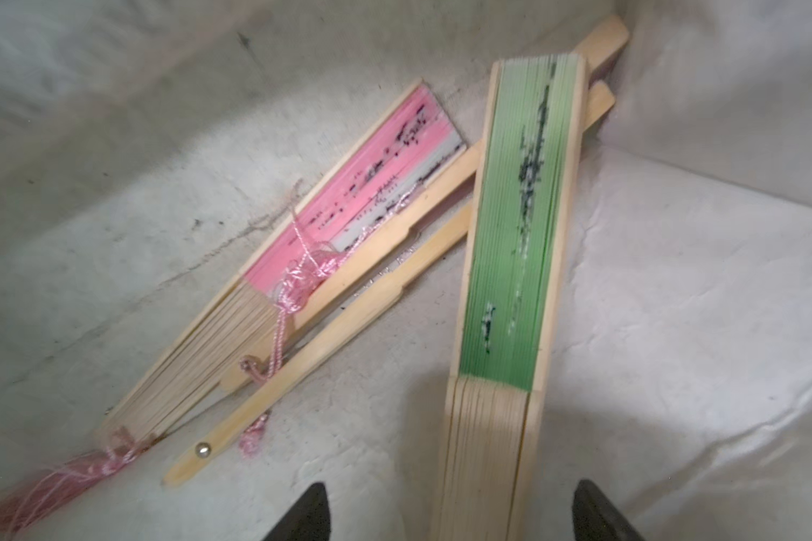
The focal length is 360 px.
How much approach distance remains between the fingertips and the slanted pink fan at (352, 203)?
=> ~52 millimeters
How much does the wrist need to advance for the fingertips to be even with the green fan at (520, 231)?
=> ~30 millimeters
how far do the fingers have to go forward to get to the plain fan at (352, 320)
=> ~42 millimeters
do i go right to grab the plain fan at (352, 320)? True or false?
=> false
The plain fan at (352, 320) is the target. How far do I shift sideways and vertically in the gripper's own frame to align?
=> left: 29 millimeters, up: 28 millimeters
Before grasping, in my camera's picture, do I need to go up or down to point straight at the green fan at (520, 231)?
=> up
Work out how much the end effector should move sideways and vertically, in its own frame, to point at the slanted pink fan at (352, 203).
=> left: 28 millimeters, up: 62 millimeters
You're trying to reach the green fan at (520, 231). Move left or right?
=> right
